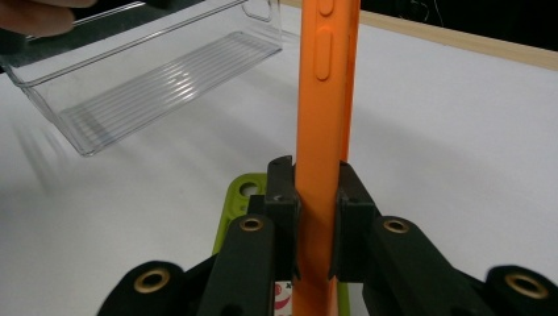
Which of the orange phone case at (325, 99) and the point at (457, 182) is at the front, depth-wise? Tell me briefly. Closer: the orange phone case at (325, 99)
Find the distance between the point at (233, 169) and the camera. Use centimetres. Tell me briefly. It's about 22.4 cm away.
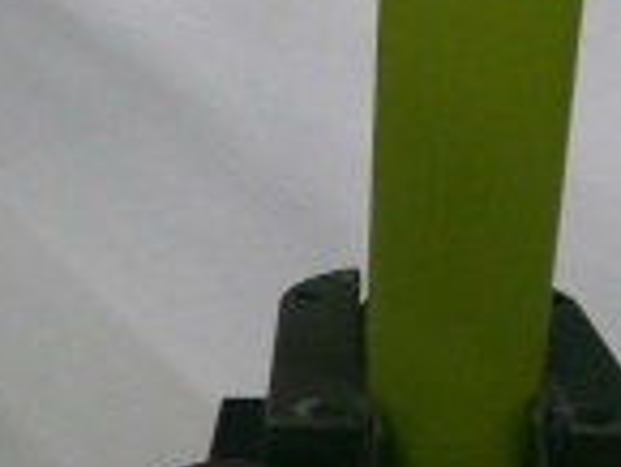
Which of the green phone case at (473, 194) and the point at (601, 147) is at the front, depth-wise? Tell me briefly. Closer: the green phone case at (473, 194)
Find the distance between the point at (528, 370) and the camera. Use centimetres. Tell me briefly. It's about 7.6 cm away.
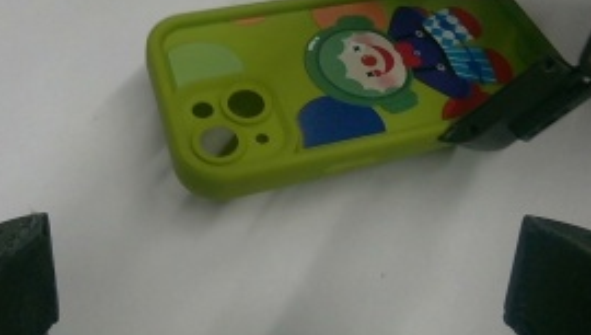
Which of the point at (163, 68) and the point at (75, 90) is at the front, depth-wise? Tell me briefly. Closer: the point at (163, 68)
Find the distance between the case at (342, 79) and the camera. Use centimetres. Tell me briefly. It's about 17.5 cm away.
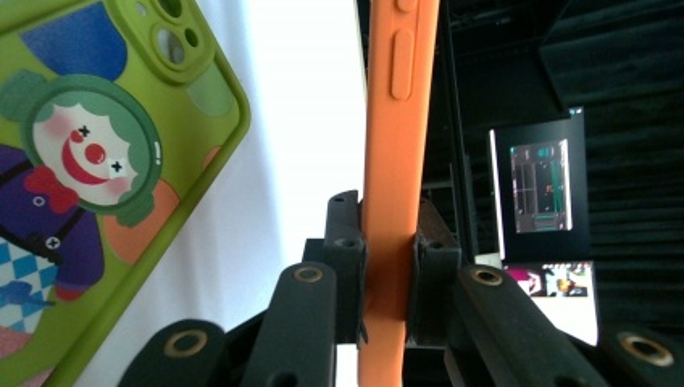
Which of the point at (617, 116) and the green phone case at (87, 186) is at the front, depth-wise? Tell me briefly. Closer: the green phone case at (87, 186)
Find the distance between the orange phone case at (394, 162) and the camera. Use centimetres. Tell me briefly. It's about 7.7 cm away.
